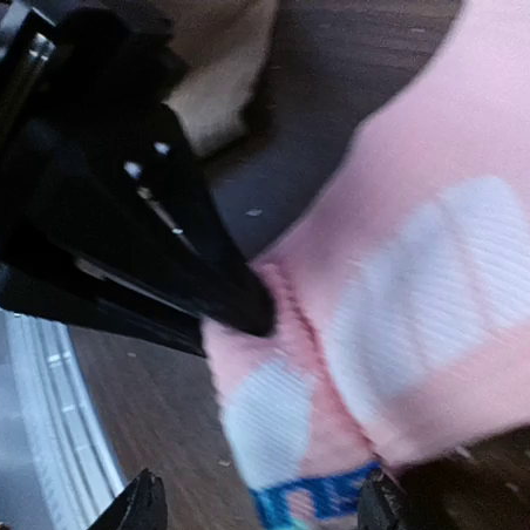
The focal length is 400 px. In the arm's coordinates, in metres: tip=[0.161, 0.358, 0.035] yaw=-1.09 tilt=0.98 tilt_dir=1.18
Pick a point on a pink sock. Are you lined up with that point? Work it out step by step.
Pink sock: pixel (436, 317)
Going straight down, the gripper lands at: (271, 488)
Offset right in the image ≈ 0.044 m
Offset up in the image ≈ 0.040 m
Image right, in the arm's axes = (cos(yaw), sin(yaw)) = (cos(-1.09), sin(-1.09)) = (0.462, -0.887)
Image up, in the arm's axes = (-sin(yaw), cos(yaw)) = (0.887, 0.462)
Move = offset right * image right + offset up * image up = 0.044 * (0.462, -0.887) + 0.040 * (0.887, 0.462) = (0.056, -0.021) m
New position = tip + move = (0.161, 0.358) + (0.056, -0.021) = (0.217, 0.337) m
Length of the move = sqrt(0.056^2 + (-0.021)^2) = 0.060 m
Lined up (within 0.02 m)? 0.060 >= 0.02, so no
